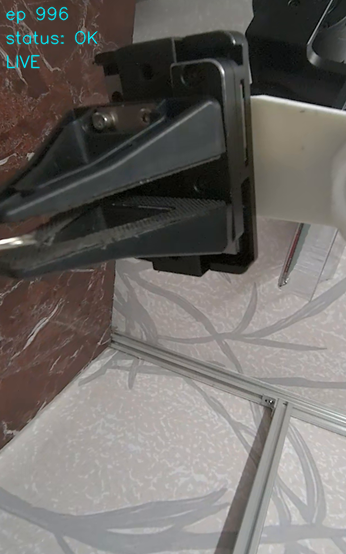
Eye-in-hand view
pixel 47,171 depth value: 0.13 meters
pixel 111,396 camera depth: 0.83 meters
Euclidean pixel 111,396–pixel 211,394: 0.20 meters
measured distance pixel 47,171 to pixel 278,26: 0.16 meters
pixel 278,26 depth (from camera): 0.20 meters
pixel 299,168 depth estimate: 0.15 meters
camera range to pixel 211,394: 0.86 meters
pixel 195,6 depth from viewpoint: 0.62 meters
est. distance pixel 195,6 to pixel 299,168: 0.63 meters
